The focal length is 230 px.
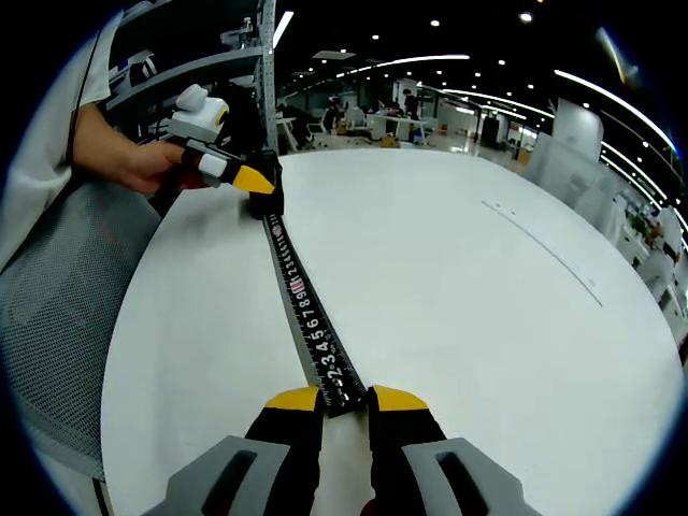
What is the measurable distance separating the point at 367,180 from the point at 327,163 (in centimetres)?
16.6

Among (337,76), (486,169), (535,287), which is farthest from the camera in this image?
(337,76)

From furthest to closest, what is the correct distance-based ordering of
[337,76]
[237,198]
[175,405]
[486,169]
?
[337,76]
[486,169]
[237,198]
[175,405]

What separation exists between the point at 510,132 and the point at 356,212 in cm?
618.6

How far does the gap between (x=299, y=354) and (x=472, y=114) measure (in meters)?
6.239

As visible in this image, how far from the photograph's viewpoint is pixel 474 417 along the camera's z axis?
0.106 metres

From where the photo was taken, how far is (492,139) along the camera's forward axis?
400.4 cm

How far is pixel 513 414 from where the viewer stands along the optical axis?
100mm

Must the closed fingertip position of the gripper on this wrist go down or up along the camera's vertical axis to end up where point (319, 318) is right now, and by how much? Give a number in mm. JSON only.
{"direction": "up", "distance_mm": 28}

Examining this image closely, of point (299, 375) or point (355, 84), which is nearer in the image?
point (299, 375)

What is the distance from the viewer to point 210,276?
0.207 m

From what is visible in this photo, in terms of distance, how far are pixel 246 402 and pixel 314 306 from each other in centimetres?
8.6

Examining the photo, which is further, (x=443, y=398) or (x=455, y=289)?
(x=455, y=289)

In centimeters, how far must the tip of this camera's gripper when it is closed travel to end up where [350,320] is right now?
5.1

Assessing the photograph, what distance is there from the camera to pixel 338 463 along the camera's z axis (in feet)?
0.289

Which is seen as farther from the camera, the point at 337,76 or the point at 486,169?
the point at 337,76

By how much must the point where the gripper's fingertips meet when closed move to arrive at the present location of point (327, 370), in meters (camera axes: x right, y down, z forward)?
(-0.016, -0.002, 0.003)

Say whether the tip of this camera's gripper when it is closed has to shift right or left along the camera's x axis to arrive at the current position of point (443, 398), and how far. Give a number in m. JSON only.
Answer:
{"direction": "right", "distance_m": 0.057}

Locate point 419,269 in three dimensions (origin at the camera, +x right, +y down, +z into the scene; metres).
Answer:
(0.071, -0.002, 0.215)

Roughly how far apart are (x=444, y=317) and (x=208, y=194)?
1.604 ft

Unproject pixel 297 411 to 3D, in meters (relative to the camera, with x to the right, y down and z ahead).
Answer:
(-0.021, 0.057, 0.080)

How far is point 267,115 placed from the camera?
867mm

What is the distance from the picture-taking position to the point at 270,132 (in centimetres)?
94.0

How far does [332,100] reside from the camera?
14.194 ft

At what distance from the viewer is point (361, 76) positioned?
4.034 meters

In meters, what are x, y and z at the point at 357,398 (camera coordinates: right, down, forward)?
(0.005, 0.067, 0.108)

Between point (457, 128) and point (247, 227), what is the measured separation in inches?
230.69
